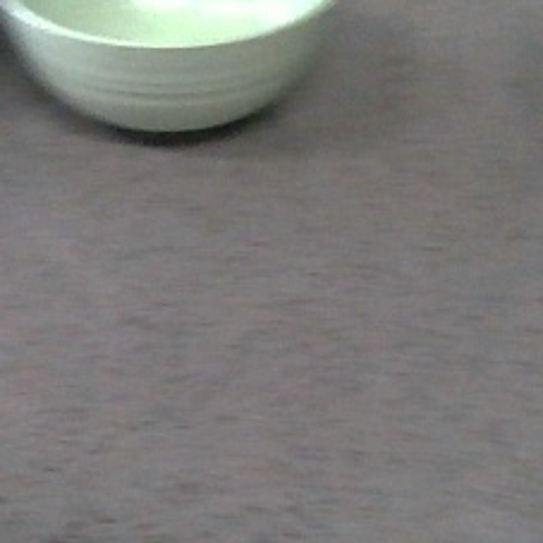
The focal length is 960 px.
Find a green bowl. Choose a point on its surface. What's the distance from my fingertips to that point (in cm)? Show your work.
Where the fingertips would meet: at (238, 522), depth ≈ 10.0 cm
Green bowl: at (166, 15), depth ≈ 43.0 cm
Forward = object depth - fingertip depth = 43.0 - 10.0 = 33.0 cm
Right of the fingertips ≈ -0.7 cm
Down from the fingertips ≈ -15.5 cm
Total distance = √(forward² + right² + down²) = √(33.0² + (-0.7)² + (-15.5)²) = 36.5 cm
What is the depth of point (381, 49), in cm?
43.5
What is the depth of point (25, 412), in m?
0.274
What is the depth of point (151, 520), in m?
0.247
